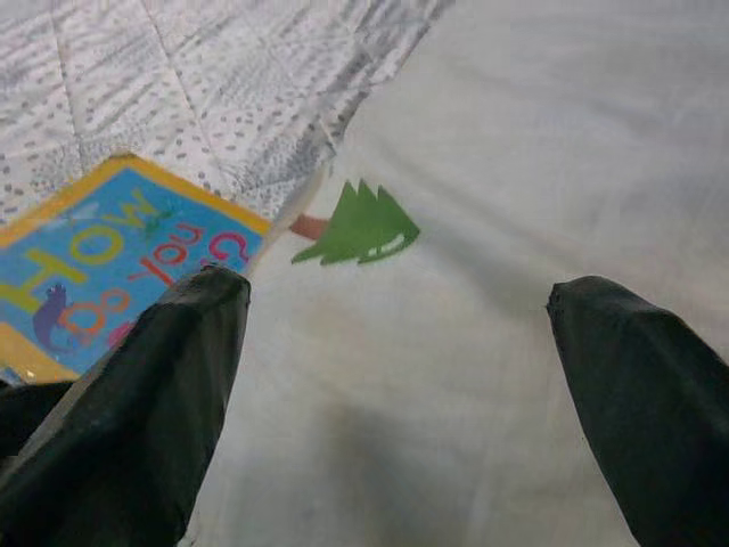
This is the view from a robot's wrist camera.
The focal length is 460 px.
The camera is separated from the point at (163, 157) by 14.5in.
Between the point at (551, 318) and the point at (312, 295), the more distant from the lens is the point at (312, 295).
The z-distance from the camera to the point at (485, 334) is 4.9in.
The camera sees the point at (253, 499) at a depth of 5.4in.
